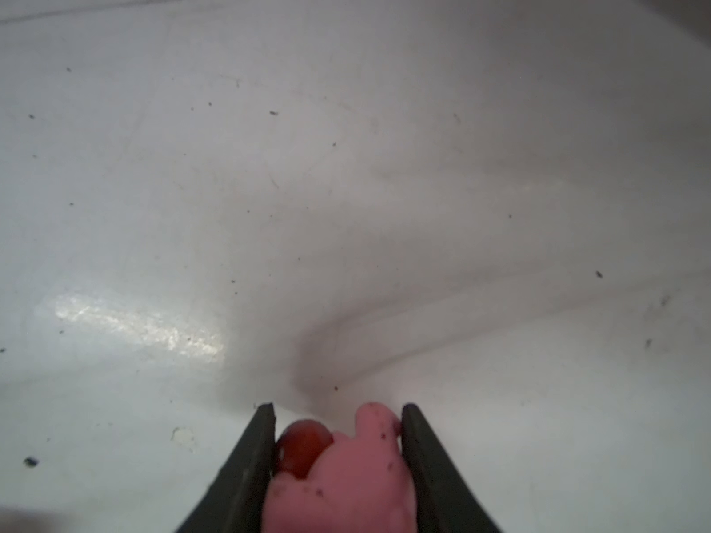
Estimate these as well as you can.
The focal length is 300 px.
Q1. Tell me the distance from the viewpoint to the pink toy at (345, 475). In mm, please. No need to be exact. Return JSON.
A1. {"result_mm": 77}

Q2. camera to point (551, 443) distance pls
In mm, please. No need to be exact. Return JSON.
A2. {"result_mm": 145}

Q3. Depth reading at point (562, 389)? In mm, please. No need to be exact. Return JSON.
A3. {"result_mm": 139}

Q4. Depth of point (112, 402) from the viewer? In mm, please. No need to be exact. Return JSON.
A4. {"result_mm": 99}

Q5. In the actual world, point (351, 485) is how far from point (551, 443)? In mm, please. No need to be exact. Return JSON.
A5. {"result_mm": 115}

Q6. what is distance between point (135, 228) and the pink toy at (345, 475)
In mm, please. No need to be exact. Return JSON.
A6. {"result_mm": 90}

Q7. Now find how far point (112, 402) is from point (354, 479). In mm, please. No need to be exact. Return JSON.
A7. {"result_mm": 87}

